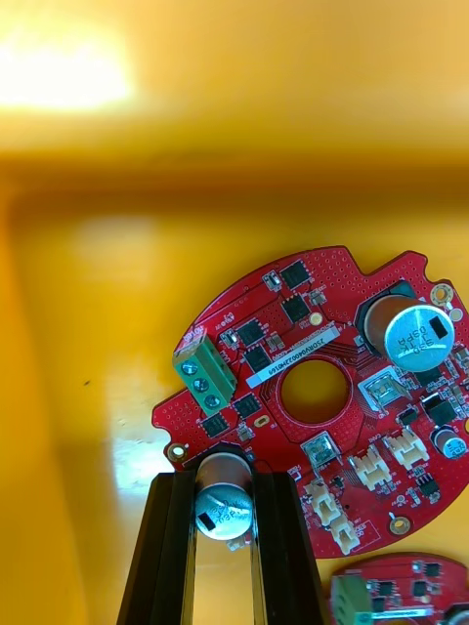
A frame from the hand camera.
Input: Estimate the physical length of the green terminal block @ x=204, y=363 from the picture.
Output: 2 centimetres
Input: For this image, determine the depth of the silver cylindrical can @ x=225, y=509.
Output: 10 centimetres
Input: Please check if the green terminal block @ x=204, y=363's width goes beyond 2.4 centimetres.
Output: no
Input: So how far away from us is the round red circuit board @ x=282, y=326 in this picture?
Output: 11 centimetres
